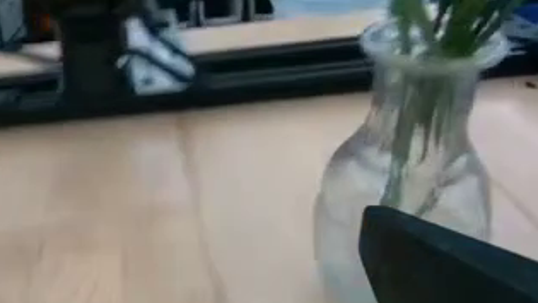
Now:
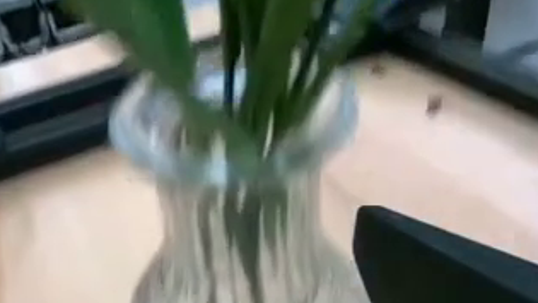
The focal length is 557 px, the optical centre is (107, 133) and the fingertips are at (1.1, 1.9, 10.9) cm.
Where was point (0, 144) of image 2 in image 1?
[204, 81]
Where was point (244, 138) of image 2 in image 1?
[439, 51]
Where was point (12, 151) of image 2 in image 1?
[213, 88]
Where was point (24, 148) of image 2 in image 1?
[222, 87]
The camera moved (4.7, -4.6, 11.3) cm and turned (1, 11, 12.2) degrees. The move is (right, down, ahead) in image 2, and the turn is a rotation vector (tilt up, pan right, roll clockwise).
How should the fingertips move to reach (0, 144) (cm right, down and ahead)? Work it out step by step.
In image 1: (204, 81)
Lens distortion: small
Corrected for the turn = (204, 81) rotated by (-1, -11, -12.2) degrees = (85, 84)
Shift in x = 85 − 0 = 85 px
Pixels from centre = 85 − 107 = -22 px
Depth = (focal length × move right − pixels from centre × move ahead) / shift = (557 × 4.7 − (-22) × 11.3) / 85 = (2617.9 − (-248.6)) / 85 = 2866.5 / 85 = 33.7 cm
Right of the camera = (x − centre x) × depth / focal length = (0 − 107) × 33.7 / 557 = -6.5 cm
Down from the camera = (y − centre y) × depth / focal length = (144 − 133) × 33.7 / 557 = 0.7 cm
From the fingertips = (right, down, depth) − fingertips = (-6.5, 0.7, 33.7) − (1.1, 1.9, 10.9) = (-7.6, -1.2, 22.8) cm
Is that point where the fingertips would close? no
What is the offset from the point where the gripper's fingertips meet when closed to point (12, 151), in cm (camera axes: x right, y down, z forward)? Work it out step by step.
In image 1: (213, 88)
Lens distortion: small
Corrected for the turn = (213, 88) rotated by (-1, -11, -12.2) degrees = (95, 89)
Shift in x = 95 − 12 = 83 px
Pixels from centre = 95 − 107 = -12 px
Depth = (focal length × move right − pixels from centre × move ahead) / shift = (557 × 4.7 − (-12) × 11.3) / 83 = (2617.9 − (-135.6)) / 83 = 2753.5 / 83 = 33.2 cm
Right of the camera = (x − centre x) × depth / focal length = (12 − 107) × 33.2 / 557 = -5.7 cm
Down from the camera = (y − centre y) × depth / focal length = (151 − 133) × 33.2 / 557 = 1.1 cm
From the fingertips = (right, down, depth) − fingertips = (-5.7, 1.1, 33.2) − (1.1, 1.9, 10.9) = (-6.8, -0.8, 22.3) cm
Is that point where the fingertips would close? no
